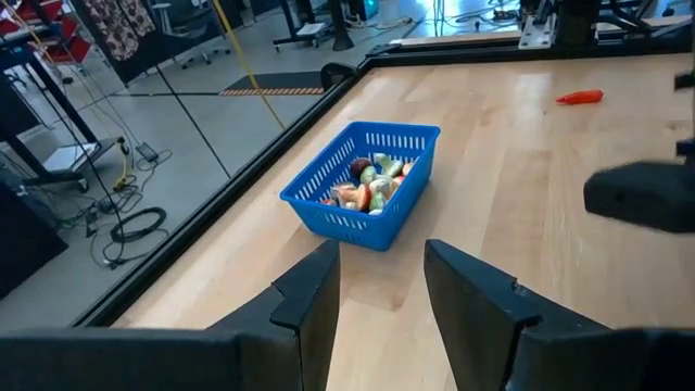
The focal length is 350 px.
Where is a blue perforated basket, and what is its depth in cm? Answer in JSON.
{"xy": [402, 140], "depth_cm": 40.3}
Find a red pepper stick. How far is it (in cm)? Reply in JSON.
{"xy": [592, 96], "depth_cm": 45.4}
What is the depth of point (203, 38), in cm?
484.4
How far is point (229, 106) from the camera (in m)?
3.144
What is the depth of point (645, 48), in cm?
52.5
